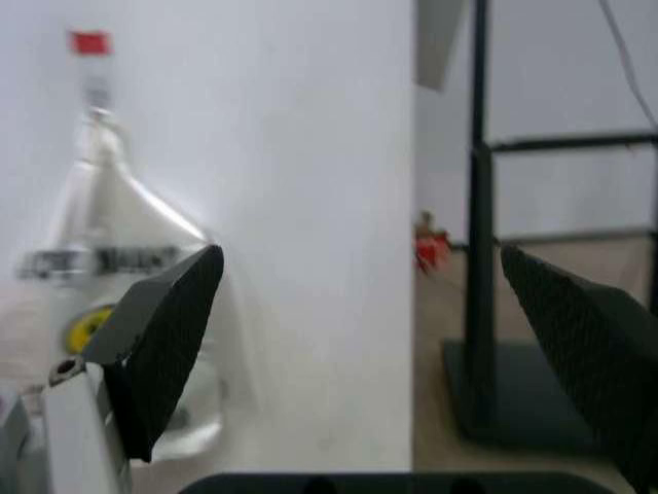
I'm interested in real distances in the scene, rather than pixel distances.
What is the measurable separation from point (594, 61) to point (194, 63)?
237.1 cm

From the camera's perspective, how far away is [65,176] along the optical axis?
51.2 centimetres

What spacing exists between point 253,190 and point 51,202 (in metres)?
0.308

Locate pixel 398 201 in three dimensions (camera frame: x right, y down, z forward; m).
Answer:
(0.128, -0.065, 0.583)

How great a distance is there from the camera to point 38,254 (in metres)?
0.493

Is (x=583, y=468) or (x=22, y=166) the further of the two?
(x=583, y=468)

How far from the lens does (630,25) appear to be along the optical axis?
184.7cm

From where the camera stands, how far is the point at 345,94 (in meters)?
0.549

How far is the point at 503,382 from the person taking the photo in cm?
96.7

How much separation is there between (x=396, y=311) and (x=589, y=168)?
2.123 meters

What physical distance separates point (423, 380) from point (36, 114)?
105.0 centimetres

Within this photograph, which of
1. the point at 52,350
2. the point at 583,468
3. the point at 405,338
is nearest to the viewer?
the point at 52,350

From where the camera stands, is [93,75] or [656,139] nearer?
[93,75]

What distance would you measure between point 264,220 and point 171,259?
0.153 metres

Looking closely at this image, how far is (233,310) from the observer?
544mm

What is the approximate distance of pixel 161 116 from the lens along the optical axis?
0.520 meters

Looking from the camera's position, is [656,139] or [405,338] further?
[656,139]

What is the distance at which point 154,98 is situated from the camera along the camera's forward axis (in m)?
0.515

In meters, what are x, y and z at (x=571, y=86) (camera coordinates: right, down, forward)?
(1.469, -0.735, 1.966)

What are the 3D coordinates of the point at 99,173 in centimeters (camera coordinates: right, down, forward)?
(-34.2, -8.8, 50.1)

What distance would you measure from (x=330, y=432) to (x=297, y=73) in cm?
47.8

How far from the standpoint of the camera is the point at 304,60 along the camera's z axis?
0.535 metres

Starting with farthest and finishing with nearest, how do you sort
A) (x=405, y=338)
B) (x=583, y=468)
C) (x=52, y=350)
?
(x=583, y=468) > (x=405, y=338) > (x=52, y=350)
